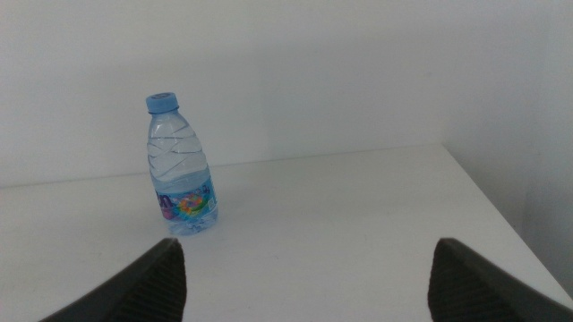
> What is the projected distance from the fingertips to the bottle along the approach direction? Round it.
31 cm
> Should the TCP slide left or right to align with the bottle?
Left
